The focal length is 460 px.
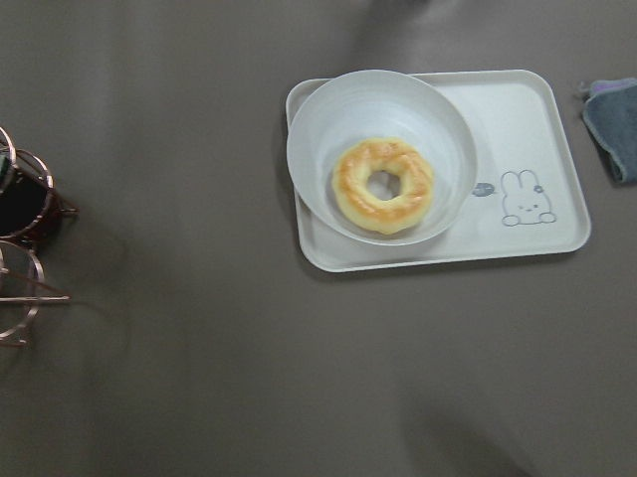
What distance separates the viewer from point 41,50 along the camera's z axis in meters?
0.520

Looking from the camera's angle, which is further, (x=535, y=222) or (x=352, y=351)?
(x=535, y=222)

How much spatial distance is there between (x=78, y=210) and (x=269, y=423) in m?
0.282

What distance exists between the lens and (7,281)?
0.441 meters

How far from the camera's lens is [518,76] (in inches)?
21.61

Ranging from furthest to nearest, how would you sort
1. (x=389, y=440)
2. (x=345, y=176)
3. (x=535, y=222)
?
1. (x=535, y=222)
2. (x=345, y=176)
3. (x=389, y=440)

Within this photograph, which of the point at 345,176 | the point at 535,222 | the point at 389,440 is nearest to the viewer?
the point at 389,440

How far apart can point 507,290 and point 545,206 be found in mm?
107

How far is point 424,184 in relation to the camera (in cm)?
46.2

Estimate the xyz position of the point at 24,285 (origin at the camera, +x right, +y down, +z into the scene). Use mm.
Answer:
(-281, 43, 441)

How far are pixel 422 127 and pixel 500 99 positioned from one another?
10.7 cm

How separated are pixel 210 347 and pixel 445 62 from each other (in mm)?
418

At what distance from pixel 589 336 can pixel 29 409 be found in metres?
0.533

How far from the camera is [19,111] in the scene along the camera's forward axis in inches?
19.48

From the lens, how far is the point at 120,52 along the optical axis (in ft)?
1.723

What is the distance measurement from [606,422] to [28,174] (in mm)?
580

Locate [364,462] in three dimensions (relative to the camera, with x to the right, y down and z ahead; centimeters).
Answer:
(4.1, 19.8, 41.3)

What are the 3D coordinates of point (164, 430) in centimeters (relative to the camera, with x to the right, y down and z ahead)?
(-13.7, 16.9, 41.1)

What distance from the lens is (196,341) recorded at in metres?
0.435

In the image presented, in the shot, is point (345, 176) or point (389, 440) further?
point (345, 176)

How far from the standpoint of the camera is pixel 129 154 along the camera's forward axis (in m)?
0.488

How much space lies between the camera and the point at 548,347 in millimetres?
455

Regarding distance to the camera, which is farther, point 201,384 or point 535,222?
point 535,222
